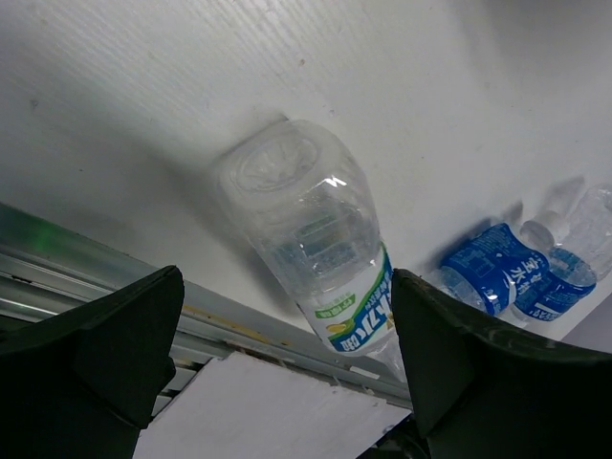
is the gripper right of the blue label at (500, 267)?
no
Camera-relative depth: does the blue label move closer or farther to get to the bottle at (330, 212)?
closer
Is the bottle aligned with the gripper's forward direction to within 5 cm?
yes
